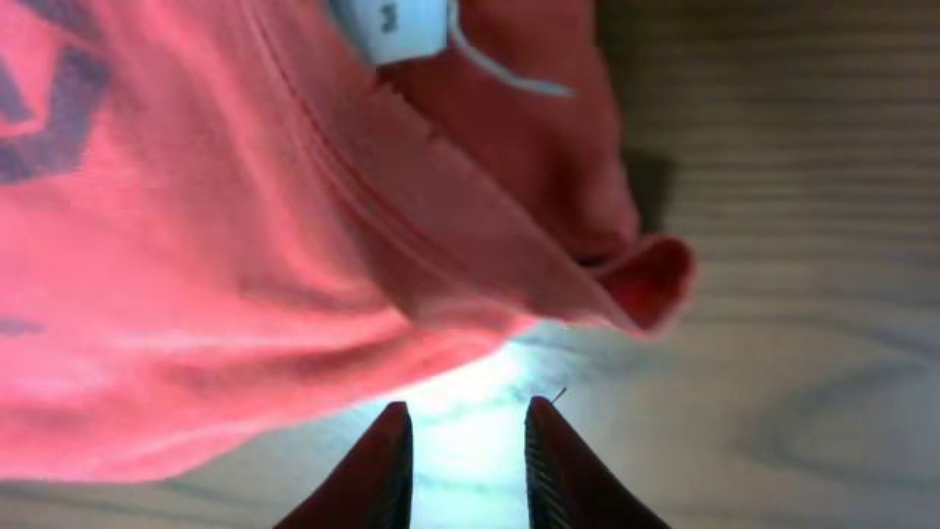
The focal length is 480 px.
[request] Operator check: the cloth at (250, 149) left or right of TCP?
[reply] That's left.
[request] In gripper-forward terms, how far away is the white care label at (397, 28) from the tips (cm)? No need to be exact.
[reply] It's 5 cm.
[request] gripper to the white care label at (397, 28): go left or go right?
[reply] I'd say left.
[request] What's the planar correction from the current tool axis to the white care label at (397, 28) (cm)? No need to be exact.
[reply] It's 2 cm to the left and 7 cm up.
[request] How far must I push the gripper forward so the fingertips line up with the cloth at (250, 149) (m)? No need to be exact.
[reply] 0.04 m from the fingertips.
